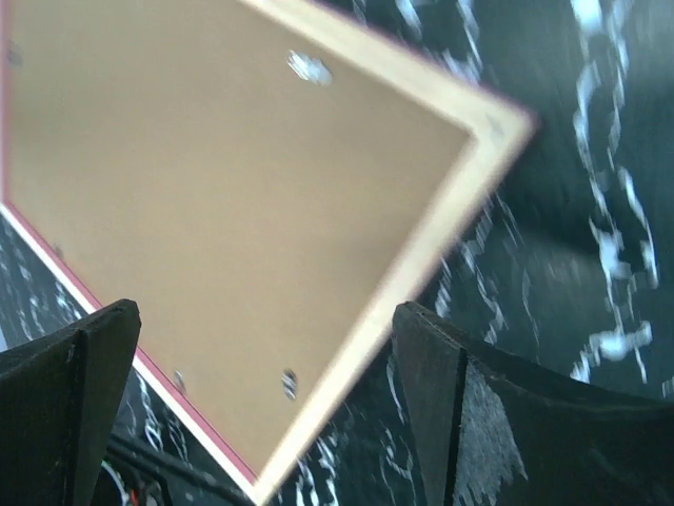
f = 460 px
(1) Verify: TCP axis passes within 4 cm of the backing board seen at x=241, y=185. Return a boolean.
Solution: False
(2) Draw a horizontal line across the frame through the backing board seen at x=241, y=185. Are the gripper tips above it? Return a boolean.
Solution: False
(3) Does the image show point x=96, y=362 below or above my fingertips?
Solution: Below
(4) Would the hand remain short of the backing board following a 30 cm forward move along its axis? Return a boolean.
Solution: False
